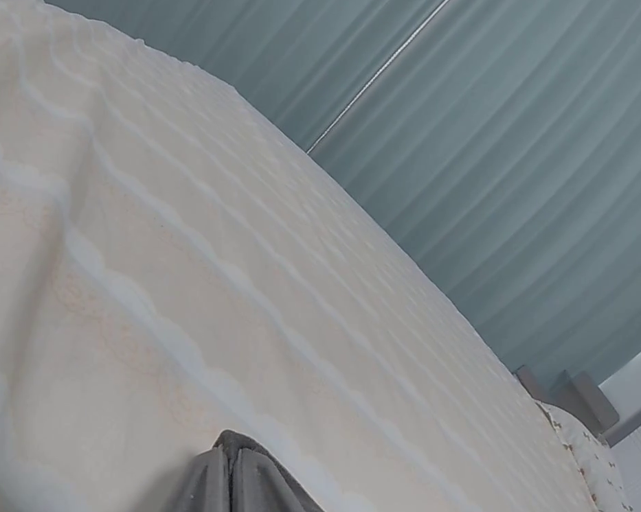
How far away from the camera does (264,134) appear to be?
71.0 centimetres

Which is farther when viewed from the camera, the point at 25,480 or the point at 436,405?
the point at 436,405

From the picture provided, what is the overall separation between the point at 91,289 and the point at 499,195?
1.414 metres

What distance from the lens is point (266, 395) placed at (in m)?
0.154

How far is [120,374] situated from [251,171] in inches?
13.88

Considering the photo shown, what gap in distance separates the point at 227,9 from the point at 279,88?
0.372m

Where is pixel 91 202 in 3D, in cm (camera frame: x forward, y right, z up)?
(15.0, -11.0, 2.8)

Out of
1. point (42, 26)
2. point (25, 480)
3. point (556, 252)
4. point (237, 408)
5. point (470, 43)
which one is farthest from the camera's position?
point (556, 252)

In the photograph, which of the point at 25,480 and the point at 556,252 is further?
the point at 556,252

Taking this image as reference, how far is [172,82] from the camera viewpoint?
49.8 cm

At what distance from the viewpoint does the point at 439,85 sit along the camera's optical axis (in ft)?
3.929

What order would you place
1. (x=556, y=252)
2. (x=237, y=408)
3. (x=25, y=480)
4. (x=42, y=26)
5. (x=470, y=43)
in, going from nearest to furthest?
(x=25, y=480) → (x=237, y=408) → (x=42, y=26) → (x=470, y=43) → (x=556, y=252)

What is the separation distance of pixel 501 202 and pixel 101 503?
1456 mm

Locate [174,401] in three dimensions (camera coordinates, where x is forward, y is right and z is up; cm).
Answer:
(11.2, -5.0, -5.2)

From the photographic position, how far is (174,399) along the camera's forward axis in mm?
112

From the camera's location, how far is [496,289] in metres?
1.406

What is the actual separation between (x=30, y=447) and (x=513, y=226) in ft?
4.931

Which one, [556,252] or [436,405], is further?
[556,252]

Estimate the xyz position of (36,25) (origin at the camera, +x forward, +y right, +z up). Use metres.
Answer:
(0.262, -0.282, 0.257)

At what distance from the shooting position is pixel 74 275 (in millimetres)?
112

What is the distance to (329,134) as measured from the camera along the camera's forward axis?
4.189ft

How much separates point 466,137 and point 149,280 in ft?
4.335

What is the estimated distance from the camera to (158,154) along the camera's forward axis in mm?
254
